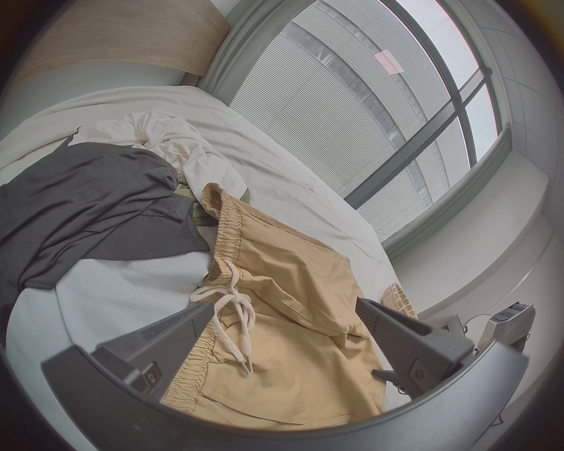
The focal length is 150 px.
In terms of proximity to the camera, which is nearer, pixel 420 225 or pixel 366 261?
pixel 366 261

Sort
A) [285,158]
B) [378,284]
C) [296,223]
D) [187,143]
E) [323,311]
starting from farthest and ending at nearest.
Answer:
1. [285,158]
2. [378,284]
3. [296,223]
4. [187,143]
5. [323,311]

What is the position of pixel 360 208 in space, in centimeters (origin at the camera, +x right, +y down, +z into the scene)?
(78.8, -17.3, 142.2)

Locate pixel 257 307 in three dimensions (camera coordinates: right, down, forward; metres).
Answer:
(-0.033, 0.110, 0.191)

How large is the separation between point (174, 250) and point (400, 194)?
1.815m

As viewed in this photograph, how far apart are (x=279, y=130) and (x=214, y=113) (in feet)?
1.941

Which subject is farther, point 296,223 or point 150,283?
point 296,223

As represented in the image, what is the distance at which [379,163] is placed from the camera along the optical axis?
1.181 metres

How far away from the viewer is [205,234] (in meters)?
0.218

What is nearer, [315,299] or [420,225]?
[315,299]

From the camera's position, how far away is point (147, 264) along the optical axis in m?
0.120

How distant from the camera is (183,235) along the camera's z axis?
0.165 metres

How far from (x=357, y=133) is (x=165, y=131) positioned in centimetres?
128.9

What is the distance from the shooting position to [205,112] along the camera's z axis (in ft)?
1.641

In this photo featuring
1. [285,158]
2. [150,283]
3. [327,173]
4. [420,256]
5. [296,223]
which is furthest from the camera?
[420,256]

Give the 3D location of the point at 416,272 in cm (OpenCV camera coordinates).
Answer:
(158.4, 55.1, 138.1)

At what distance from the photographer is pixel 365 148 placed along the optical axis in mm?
1103

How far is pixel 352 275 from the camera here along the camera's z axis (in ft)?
1.453

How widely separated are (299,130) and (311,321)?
3.942 ft

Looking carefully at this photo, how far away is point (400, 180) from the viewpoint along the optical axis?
3.939 feet

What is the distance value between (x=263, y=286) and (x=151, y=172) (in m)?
0.204

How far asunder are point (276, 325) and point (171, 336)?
180 mm

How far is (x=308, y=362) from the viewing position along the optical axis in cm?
18.1
